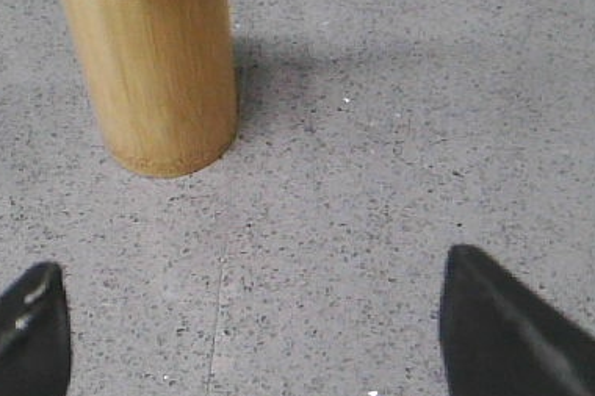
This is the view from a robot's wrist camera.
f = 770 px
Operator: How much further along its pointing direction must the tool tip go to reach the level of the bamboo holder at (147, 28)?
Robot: 23.6 centimetres in the pointing direction.
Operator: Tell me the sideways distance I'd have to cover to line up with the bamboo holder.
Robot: Just about 5.0 centimetres to the left.
